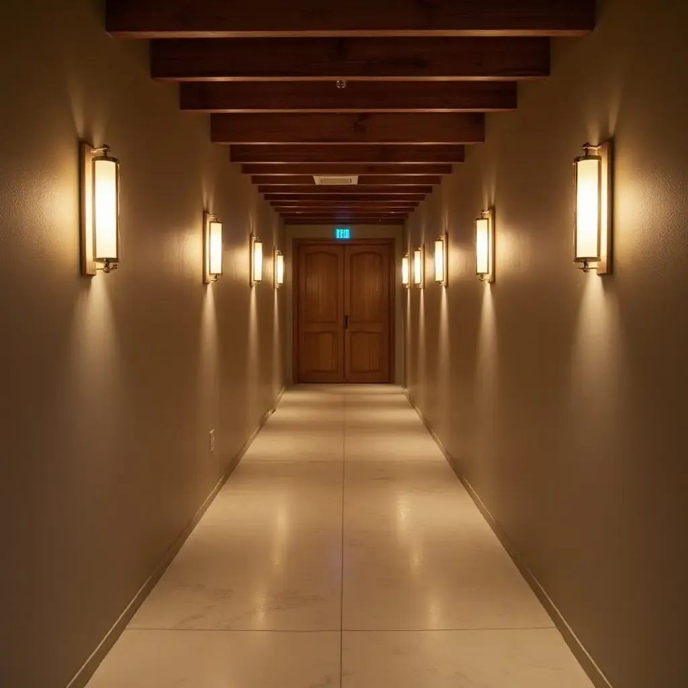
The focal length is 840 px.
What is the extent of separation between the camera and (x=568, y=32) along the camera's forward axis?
10.0 ft

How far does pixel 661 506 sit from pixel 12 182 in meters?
1.96

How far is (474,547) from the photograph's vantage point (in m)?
4.52

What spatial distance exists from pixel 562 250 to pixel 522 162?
954 mm

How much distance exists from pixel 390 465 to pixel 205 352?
212cm

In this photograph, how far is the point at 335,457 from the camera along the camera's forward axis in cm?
699

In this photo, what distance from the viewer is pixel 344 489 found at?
5871 millimetres

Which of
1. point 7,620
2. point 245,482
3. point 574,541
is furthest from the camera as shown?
point 245,482

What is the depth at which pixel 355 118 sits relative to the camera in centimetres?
527

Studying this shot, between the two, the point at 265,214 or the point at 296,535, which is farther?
the point at 265,214

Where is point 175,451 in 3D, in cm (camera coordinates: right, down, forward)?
(-89, 56, 438)

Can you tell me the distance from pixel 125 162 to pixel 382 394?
8.41 m

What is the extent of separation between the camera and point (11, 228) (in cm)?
221

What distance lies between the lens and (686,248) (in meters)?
2.14

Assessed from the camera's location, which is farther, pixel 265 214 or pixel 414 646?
pixel 265 214

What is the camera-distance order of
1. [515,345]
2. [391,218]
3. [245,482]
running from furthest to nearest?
[391,218] → [245,482] → [515,345]

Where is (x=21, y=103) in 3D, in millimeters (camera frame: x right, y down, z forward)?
(-893, -666, 2312)

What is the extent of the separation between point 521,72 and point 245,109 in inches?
61.3

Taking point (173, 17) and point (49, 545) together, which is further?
point (173, 17)

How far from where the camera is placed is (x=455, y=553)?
4414 mm

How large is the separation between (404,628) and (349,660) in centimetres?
38

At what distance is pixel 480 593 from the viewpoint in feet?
12.5

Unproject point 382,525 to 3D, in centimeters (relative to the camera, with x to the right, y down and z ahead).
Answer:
(23, 107, 495)
